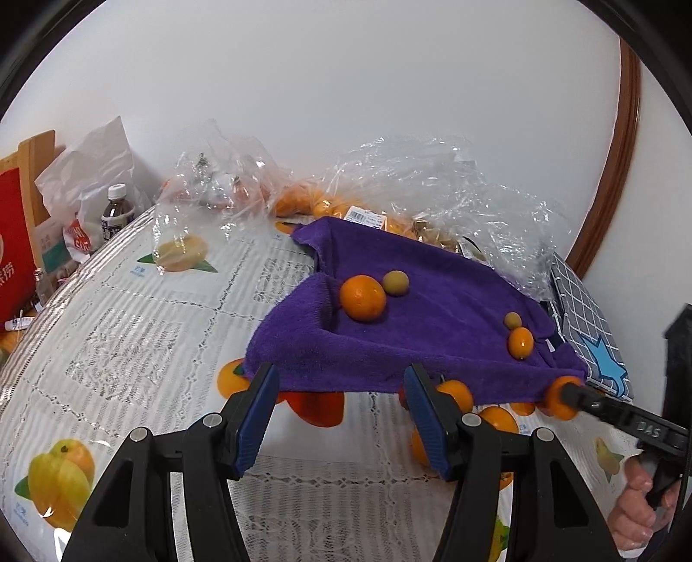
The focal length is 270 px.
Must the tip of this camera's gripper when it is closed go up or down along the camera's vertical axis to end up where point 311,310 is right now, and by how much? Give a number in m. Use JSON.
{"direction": "up", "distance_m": 0.028}

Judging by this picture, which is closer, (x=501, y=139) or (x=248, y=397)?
(x=248, y=397)

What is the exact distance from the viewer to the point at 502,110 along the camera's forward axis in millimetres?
360

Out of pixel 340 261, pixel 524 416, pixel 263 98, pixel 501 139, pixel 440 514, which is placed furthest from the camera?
pixel 501 139

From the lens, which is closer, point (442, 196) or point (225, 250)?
point (225, 250)

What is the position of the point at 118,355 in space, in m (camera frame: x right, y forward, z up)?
(-0.155, 0.133, -0.038)

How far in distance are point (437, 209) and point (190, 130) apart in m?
0.481

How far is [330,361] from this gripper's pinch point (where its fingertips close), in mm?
33

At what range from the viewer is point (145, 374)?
5.21 inches

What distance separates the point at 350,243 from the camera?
0.320m

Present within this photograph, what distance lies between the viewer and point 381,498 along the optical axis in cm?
11.9

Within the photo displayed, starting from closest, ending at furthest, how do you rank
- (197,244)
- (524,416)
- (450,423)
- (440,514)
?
1. (450,423)
2. (440,514)
3. (524,416)
4. (197,244)

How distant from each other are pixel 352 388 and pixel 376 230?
218 millimetres

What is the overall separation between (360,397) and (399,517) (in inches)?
3.45

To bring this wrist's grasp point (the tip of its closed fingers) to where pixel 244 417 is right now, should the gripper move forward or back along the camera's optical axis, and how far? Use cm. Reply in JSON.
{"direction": "back", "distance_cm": 5.4}

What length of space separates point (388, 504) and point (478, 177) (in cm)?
52.4

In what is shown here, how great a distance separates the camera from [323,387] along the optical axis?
6.62 inches

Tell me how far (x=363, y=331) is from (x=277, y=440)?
0.383ft

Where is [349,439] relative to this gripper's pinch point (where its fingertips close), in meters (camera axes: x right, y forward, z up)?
(0.005, 0.016, -0.050)

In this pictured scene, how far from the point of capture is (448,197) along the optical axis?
0.409m

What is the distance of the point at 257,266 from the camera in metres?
0.261

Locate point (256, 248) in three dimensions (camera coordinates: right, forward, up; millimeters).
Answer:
(-97, 288, 59)

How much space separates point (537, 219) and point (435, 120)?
258 mm

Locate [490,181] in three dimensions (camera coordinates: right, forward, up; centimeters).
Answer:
(31.4, 45.8, 25.1)

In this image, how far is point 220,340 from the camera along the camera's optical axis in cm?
17.6

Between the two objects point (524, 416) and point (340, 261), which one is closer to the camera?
point (524, 416)

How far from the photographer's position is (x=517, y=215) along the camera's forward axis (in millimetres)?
350
